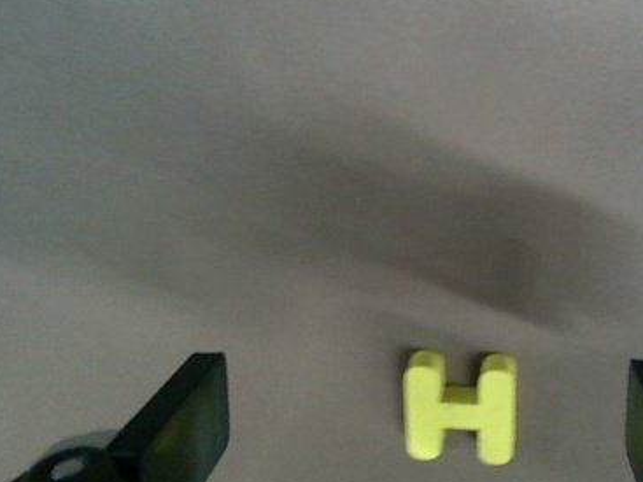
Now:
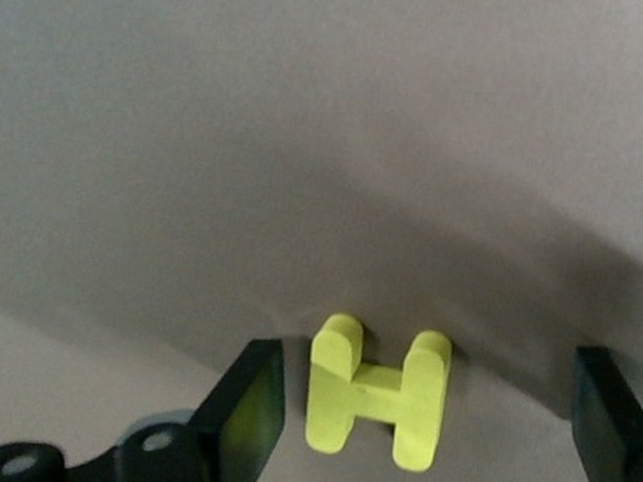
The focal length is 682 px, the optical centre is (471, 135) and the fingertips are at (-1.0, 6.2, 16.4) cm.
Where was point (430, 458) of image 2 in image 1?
[510, 453]
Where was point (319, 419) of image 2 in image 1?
[418, 435]
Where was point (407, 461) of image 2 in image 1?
[491, 458]
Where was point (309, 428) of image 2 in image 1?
[409, 442]
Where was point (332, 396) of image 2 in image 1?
[426, 416]
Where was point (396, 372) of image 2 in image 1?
[473, 390]
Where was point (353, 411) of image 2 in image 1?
[443, 424]
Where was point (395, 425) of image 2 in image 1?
[477, 431]
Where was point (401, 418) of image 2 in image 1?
[482, 425]
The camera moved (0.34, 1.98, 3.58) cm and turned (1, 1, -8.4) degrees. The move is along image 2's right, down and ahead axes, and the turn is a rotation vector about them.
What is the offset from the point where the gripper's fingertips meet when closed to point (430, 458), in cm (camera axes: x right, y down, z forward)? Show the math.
Same point in image 1: (510, 453)
Lens distortion: small
Corrected for the turn = (510, 453) rotated by (-1, -1, 8.4) degrees = (450, 469)
Parallax in x = 450 - 430 = 20 px
Pixels from centre = 450 - 471 = -21 px
Depth = (focal length * move right - pixels from centre * move ahead) / parallax = (682 * 0.34 - (-21) * 3.58) / 20 = (231.88 - (-75.18)) / 20 = 307.06 / 20 = 15.4 cm
Right of the camera = (x - centre x) * depth / focal length = (430 - 471) * 15.4 / 682 = -0.9 cm
Down from the camera = (y - centre y) * depth / focal length = (458 - 135) * 15.4 / 682 = 7.3 cm
From the fingertips = (right, down, depth) - fingertips = (-0.9, 7.3, 15.4) - (-1.0, 6.2, 16.4) = (0.1, 1.1, -1.0) cm
Would closing now pinch that exact spot? yes
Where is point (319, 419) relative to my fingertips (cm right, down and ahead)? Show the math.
Same point in image 1: (418, 435)
Lens distortion: small
Corrected for the turn = (418, 435) rotated by (-1, -1, 8.4) degrees = (361, 438)
Parallax in x = 361 - 319 = 42 px
Pixels from centre = 361 - 471 = -110 px
Depth = (focal length * move right - pixels from centre * move ahead) / parallax = (682 * 0.34 - (-110) * 3.58) / 42 = (231.88 - (-393.8)) / 42 = 625.68 / 42 = 14.9 cm
Right of the camera = (x - centre x) * depth / focal length = (319 - 471) * 14.9 / 682 = -3.3 cm
Down from the camera = (y - centre y) * depth / focal length = (419 - 135) * 14.9 / 682 = 6.2 cm
From the fingertips = (right, down, depth) - fingertips = (-3.3, 6.2, 14.9) - (-1.0, 6.2, 16.4) = (-2.3, 0.0, -1.5) cm
Would closing now pinch that exact spot? maybe
